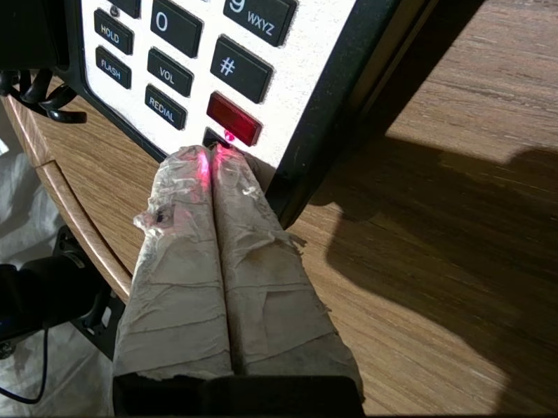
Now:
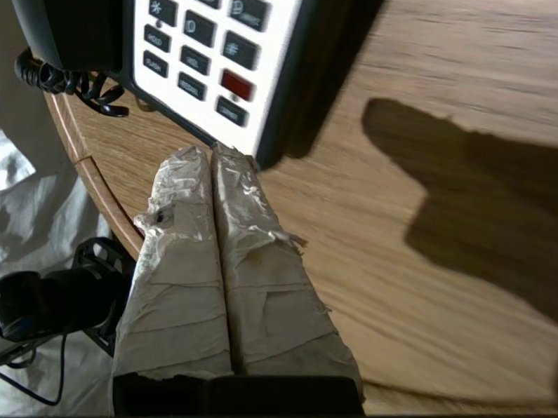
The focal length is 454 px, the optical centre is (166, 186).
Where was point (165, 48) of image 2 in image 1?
[127, 48]
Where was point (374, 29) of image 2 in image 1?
[464, 31]
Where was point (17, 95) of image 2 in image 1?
out of view
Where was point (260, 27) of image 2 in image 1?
[275, 39]
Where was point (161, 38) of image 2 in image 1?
[118, 34]
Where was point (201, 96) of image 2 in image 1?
[178, 123]
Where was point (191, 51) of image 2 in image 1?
[164, 59]
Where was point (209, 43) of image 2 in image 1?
[192, 51]
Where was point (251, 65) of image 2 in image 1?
[258, 96]
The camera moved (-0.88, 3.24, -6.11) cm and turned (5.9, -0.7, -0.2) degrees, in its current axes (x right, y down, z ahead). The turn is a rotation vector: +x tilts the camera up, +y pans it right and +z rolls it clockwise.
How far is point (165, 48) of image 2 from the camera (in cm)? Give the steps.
Same point in image 1: (127, 48)
Lens distortion: small
Corrected for the turn = (127, 48) rotated by (-5.9, 0.7, 0.2) degrees = (134, 98)
Disparity in y = 98 - 48 = 50 px
Pixels from centre = 98 - 186 = -88 px
Depth = (focal length · move down - pixels from centre · move ahead) / disparity = (454 · 3.24 - (-88) · (-6.11)) / 50 = (1470.96 - 537.68) / 50 = 933.28 / 50 = 18.7 cm
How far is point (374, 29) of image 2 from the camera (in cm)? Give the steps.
Same point in image 1: (464, 31)
Lens distortion: too large to triangulate
Depth ≈ 15.7 cm
